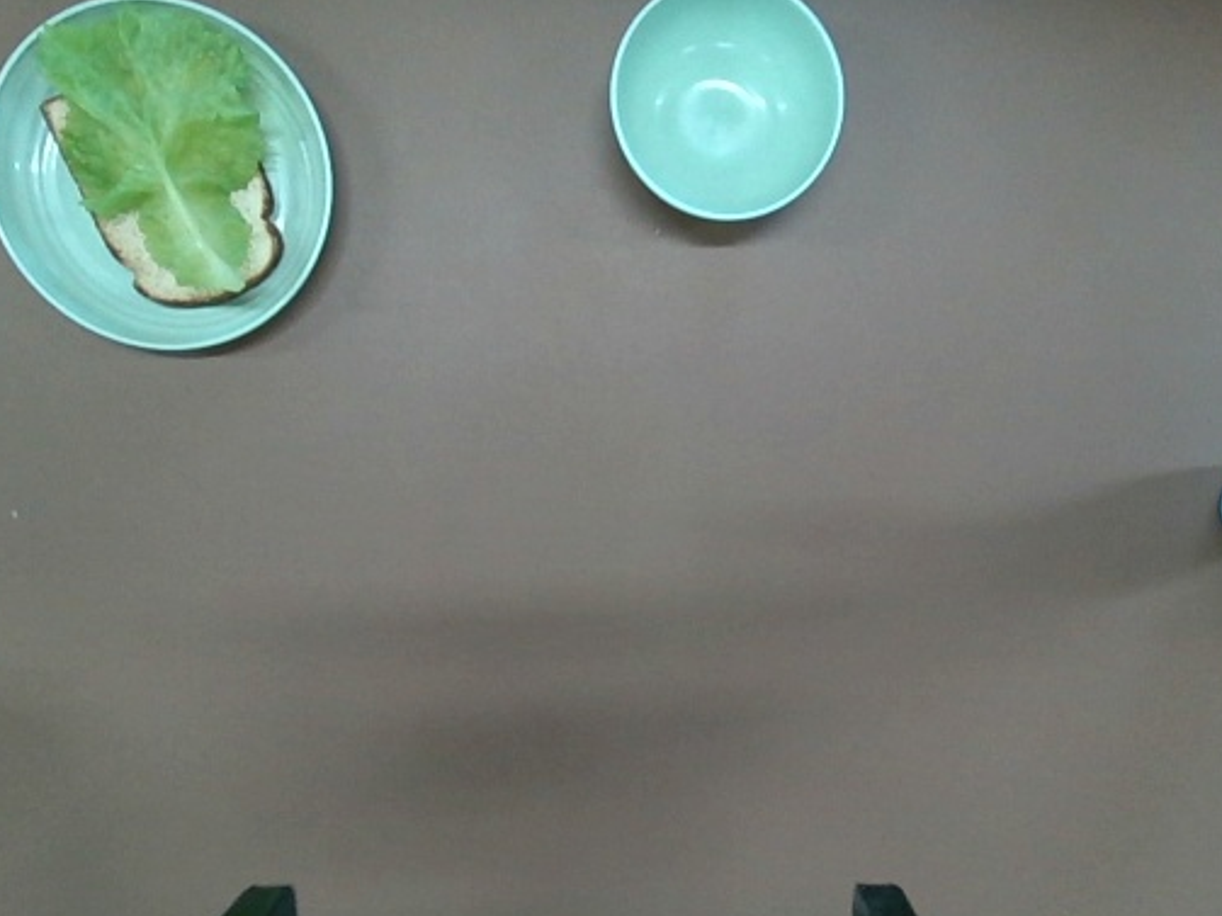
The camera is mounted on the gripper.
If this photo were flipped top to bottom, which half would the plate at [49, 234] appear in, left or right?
left
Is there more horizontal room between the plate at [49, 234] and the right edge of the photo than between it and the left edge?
yes
